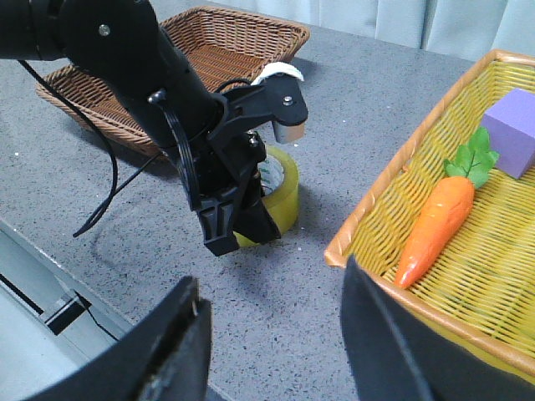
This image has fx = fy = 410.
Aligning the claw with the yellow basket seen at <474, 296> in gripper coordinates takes 17.2 cm to the right and 13.6 cm down.
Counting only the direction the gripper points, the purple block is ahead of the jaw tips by 31.8 cm.
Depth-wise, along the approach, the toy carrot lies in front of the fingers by 25.2 cm.
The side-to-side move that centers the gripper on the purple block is 23.8 cm to the right.
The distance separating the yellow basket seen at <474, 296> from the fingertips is 29.7 cm.
